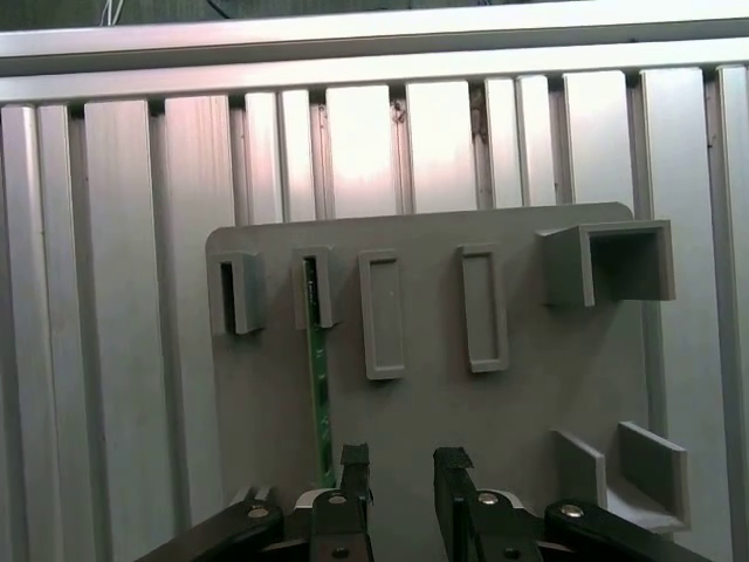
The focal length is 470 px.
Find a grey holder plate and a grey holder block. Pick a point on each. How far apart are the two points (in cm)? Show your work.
Grey holder plate: at (457, 348), depth ≈ 22.0 cm
Grey holder block: at (606, 260), depth ≈ 21.8 cm
Offset across the image ≈ 8.2 cm
Depth offset = 22.0 - 21.8 = 0.2 cm
Total distance = √(offset across the image² + depth offset²) = √(8.2² + 0.2²) = 8.2 cm
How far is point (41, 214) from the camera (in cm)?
22.7
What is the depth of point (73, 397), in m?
0.23
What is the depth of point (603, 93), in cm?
23.1
